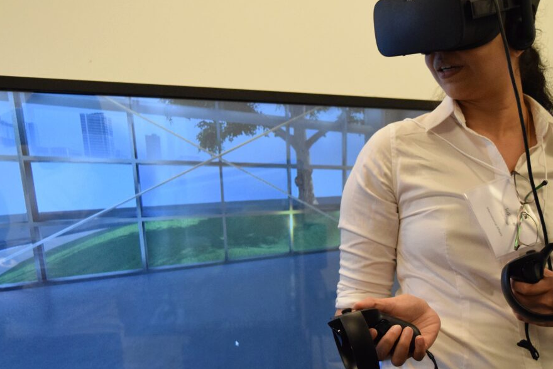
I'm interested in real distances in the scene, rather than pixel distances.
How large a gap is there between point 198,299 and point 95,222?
30 cm

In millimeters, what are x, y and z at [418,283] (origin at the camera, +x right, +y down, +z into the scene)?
(212, 148, 912)

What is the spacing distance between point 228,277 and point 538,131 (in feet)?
2.67

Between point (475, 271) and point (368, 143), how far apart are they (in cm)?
25

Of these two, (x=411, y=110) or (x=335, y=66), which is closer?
(x=411, y=110)

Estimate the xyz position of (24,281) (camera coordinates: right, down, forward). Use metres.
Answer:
(-0.52, 0.20, 1.31)

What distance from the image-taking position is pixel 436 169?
36.3 inches

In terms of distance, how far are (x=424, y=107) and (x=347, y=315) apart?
3.48 feet

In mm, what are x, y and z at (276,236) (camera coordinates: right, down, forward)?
(1, 130, 1559)

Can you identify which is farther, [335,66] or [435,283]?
[335,66]

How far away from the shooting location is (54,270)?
4.43 feet

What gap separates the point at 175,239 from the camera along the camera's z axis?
1.46 m

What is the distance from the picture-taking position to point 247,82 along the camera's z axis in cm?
203

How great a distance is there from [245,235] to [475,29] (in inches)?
33.4

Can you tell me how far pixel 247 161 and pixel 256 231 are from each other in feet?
0.57

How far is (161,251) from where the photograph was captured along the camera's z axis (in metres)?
1.44

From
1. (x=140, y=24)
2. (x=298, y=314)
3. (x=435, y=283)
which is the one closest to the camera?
(x=435, y=283)

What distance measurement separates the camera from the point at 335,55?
2127 millimetres

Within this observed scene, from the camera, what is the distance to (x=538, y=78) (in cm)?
110

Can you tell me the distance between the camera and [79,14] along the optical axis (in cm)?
190

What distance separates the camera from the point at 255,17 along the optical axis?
6.67 ft

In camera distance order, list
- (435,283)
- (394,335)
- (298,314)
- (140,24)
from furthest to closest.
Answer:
(140,24)
(298,314)
(435,283)
(394,335)

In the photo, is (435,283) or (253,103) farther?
(253,103)
